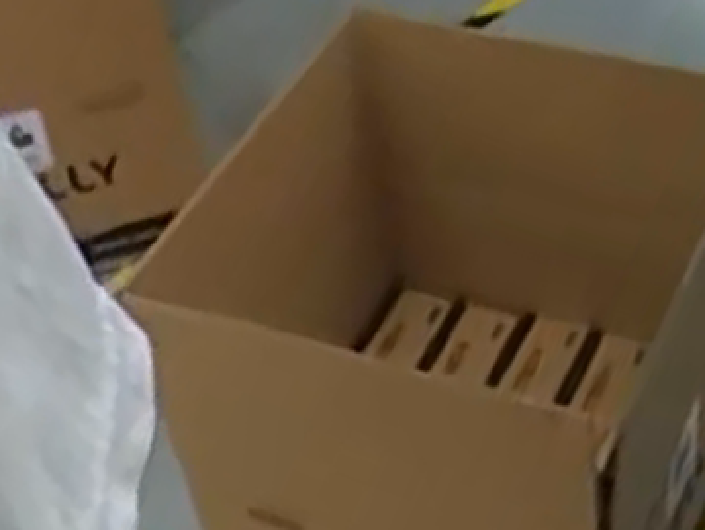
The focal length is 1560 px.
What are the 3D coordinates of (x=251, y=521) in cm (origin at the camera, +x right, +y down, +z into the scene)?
(-10.1, 25.8, 157.8)

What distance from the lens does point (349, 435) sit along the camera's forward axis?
1404 mm

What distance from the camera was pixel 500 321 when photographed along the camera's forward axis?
6.397 ft

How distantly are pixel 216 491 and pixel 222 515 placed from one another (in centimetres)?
4.1

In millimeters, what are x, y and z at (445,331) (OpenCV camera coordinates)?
(117, 84, 1956)

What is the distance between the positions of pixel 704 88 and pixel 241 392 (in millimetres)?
545

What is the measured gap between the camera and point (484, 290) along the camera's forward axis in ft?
6.58

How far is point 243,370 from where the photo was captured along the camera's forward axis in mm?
1415

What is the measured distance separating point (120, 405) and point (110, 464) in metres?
0.02

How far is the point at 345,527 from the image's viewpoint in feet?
4.98

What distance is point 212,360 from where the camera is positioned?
4.670 feet

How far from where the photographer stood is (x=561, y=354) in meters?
1.91

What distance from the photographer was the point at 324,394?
4.526ft

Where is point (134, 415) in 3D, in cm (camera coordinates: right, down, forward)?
(-5.2, 3.6, 38.0)

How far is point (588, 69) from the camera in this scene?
5.141 feet
